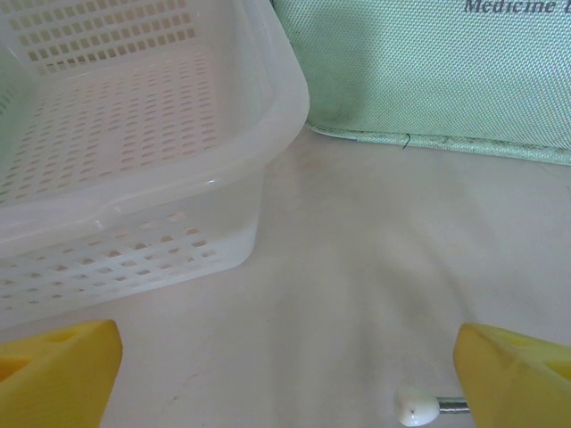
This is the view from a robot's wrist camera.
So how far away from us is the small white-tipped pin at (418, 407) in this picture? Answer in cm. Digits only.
12.2
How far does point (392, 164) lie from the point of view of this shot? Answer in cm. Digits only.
22.7
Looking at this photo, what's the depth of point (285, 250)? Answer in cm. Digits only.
19.8
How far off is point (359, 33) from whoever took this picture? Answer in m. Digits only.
0.181
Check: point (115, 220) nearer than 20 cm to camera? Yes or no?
yes
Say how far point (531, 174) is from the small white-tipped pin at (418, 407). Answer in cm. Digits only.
16.0
